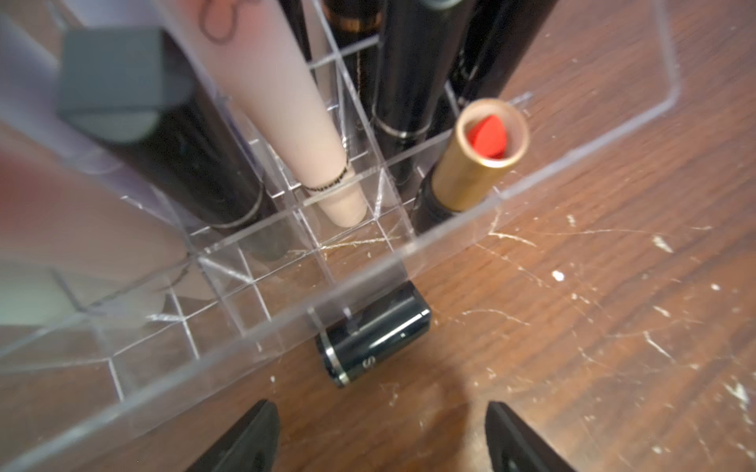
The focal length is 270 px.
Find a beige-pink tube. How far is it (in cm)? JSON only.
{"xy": [286, 122], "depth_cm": 6.8}
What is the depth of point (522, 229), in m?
0.128
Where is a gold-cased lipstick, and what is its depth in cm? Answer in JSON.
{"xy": [471, 172], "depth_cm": 6.7}
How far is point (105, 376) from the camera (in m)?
0.101
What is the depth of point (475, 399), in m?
0.108
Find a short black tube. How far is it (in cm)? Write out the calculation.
Location: (374, 333)
Opposite edges: (324, 364), (424, 299)
Span in pixels = √((424 - 324)² + (364 - 299)²) = 119 px
Actual span ≈ 4.2 cm
Depth = focal length × actual span / span in pixels = 270 × 4.2 / 119 = 9.5 cm
